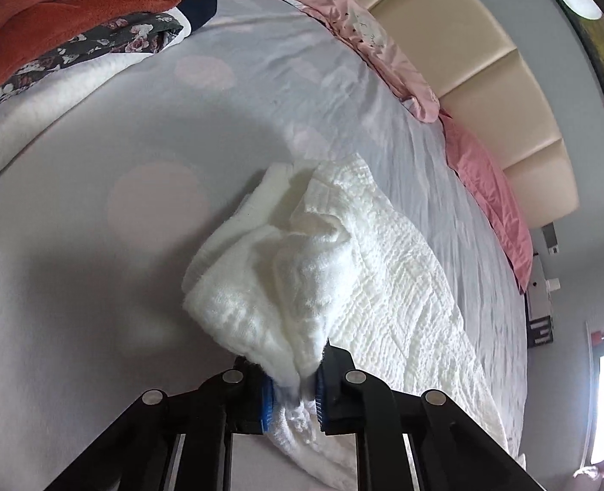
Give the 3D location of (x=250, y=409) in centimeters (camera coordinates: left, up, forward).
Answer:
(1.5, -4.8, 6.5)

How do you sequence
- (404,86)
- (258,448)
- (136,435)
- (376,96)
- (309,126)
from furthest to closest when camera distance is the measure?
(404,86) > (376,96) > (309,126) > (258,448) > (136,435)

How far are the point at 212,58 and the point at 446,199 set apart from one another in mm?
505

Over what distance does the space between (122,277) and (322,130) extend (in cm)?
27.4

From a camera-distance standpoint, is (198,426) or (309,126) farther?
(309,126)

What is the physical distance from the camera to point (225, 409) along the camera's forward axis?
6.1cm

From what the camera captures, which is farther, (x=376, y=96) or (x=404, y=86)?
(x=404, y=86)

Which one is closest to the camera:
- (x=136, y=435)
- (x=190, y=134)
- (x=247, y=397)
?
(x=136, y=435)

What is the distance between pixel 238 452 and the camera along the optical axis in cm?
12.4

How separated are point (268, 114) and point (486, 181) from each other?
81.6 cm

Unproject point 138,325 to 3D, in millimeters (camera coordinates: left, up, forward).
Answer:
(92, -45, 122)

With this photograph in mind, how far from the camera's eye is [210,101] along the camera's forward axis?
0.215 meters

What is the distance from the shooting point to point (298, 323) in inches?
3.77

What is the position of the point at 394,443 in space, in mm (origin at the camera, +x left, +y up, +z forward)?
(-23, -47, 46)

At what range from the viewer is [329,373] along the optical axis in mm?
79

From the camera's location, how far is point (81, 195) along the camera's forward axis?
0.122 m

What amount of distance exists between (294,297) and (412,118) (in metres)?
0.685

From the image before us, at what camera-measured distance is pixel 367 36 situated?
60.1 centimetres

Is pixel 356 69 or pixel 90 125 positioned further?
pixel 356 69

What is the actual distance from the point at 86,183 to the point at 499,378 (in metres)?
0.770

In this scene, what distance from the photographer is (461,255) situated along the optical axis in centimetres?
44.6

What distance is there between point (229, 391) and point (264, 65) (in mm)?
367

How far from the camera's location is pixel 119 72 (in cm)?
16.3
